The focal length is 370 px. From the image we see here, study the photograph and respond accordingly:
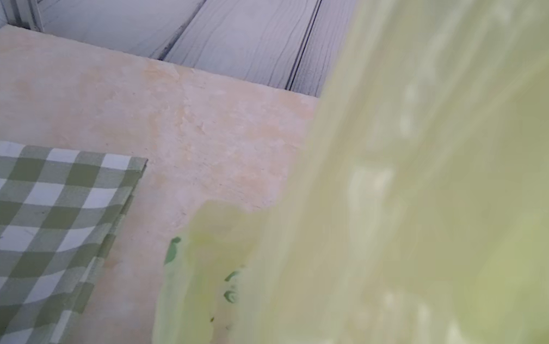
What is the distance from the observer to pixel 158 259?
40.0 cm

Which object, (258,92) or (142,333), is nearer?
(142,333)

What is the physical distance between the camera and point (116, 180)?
43.2 centimetres

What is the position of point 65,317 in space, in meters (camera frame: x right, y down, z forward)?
(-0.155, 0.104, 0.336)

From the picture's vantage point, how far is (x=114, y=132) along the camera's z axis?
50.8 centimetres

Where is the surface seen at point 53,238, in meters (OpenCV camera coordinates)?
(-0.191, 0.055, 0.391)

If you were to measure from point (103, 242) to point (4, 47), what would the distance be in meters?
0.365

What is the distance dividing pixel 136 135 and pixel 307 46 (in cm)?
31.0

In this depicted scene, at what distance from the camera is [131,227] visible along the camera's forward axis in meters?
0.422

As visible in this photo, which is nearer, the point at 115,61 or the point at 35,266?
the point at 35,266

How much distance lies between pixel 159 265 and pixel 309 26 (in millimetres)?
429

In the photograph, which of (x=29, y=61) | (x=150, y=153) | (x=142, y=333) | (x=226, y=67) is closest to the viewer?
(x=142, y=333)

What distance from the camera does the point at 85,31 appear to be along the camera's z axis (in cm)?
66.4

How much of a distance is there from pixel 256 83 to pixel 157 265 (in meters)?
0.339

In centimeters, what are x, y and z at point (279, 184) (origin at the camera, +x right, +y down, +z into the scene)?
(1.2, 1.6, 48.9)

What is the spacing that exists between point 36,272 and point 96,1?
16.93 inches

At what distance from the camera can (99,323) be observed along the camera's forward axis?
1.162ft

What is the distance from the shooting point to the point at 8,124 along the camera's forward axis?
1.617ft

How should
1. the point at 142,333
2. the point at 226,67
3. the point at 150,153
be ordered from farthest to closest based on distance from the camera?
the point at 226,67, the point at 150,153, the point at 142,333

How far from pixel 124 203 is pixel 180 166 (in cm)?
8.7

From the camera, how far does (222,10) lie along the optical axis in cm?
62.5

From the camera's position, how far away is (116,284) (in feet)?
1.242

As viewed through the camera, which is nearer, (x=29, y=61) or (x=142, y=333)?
(x=142, y=333)
